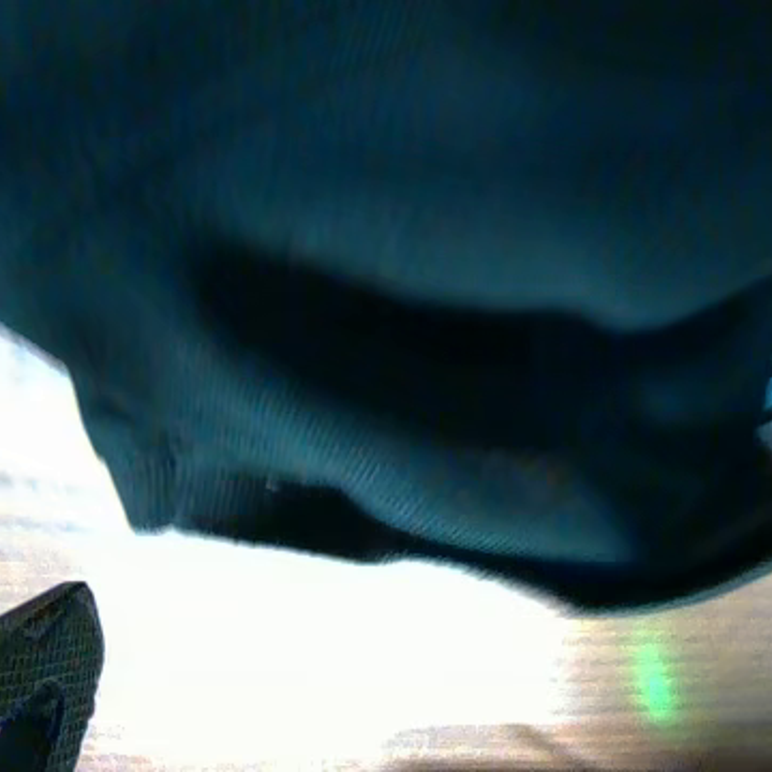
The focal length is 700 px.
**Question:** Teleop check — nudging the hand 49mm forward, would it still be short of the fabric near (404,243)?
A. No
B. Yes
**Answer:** A

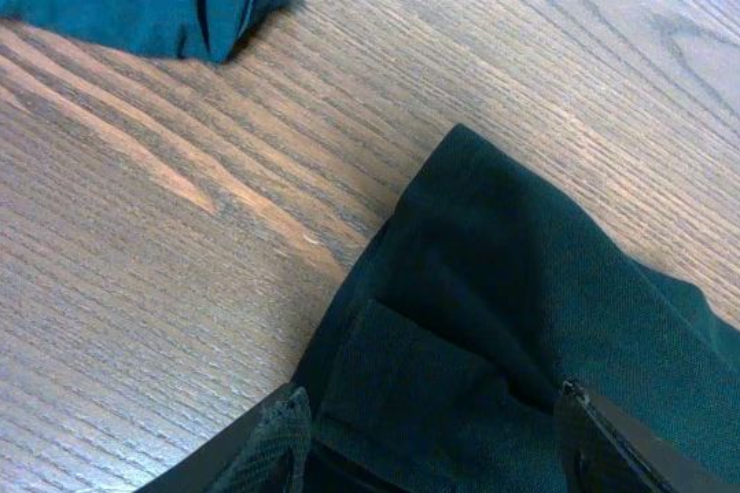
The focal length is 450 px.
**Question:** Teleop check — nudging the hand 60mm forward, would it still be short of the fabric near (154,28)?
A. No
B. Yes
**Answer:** B

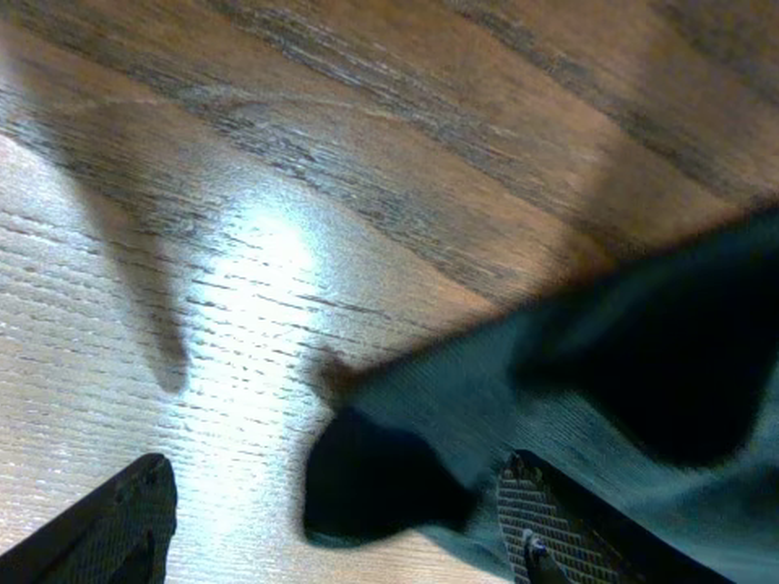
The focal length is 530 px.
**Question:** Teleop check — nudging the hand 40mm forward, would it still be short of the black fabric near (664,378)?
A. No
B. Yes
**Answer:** A

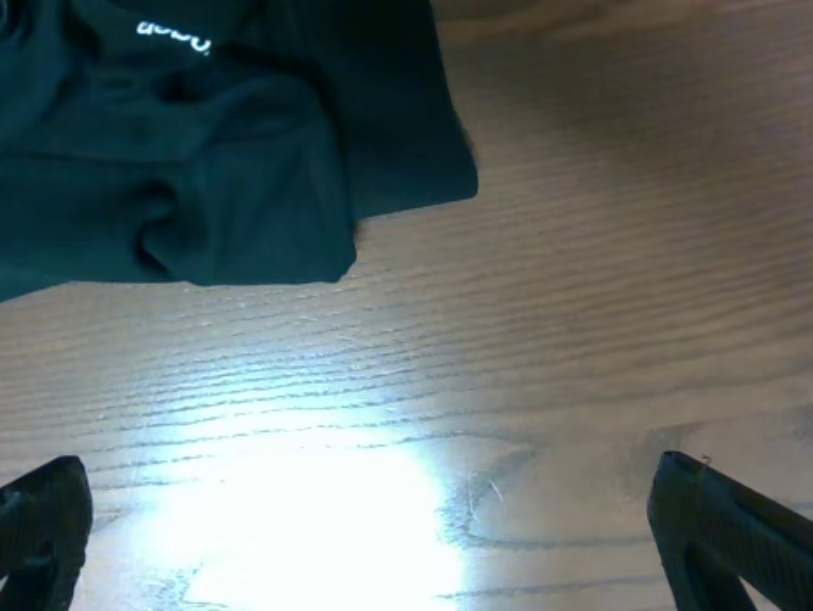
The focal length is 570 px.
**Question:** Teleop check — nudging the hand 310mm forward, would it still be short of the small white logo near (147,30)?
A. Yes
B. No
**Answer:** B

